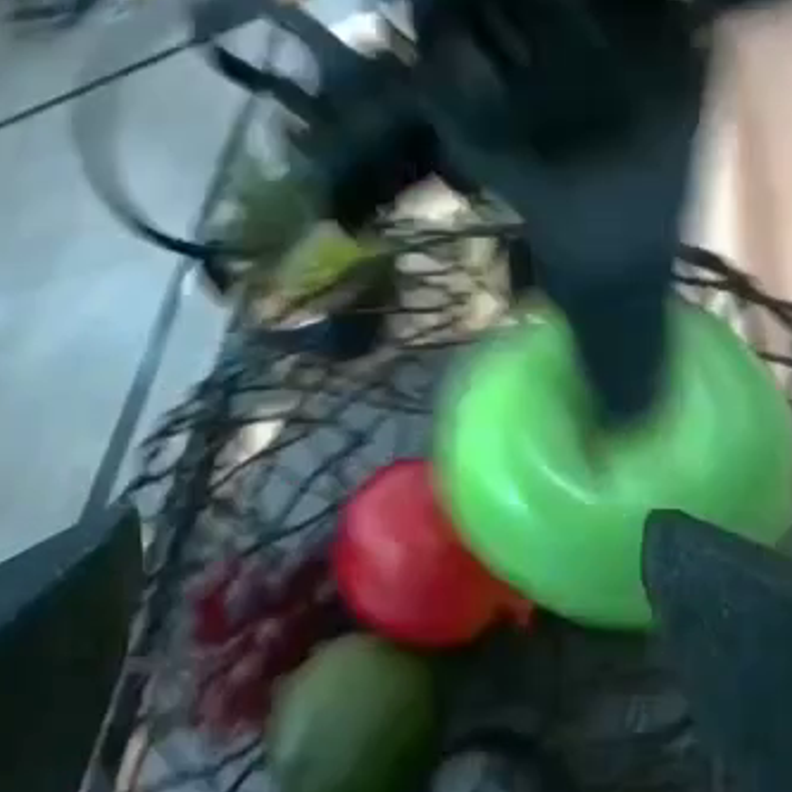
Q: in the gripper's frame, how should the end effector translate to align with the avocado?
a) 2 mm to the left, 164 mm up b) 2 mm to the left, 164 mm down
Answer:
b
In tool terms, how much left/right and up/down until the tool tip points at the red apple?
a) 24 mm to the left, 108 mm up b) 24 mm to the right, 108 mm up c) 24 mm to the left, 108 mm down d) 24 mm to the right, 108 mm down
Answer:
d
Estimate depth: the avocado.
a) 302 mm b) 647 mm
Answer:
a
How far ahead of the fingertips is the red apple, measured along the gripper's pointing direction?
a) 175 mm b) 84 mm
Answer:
a
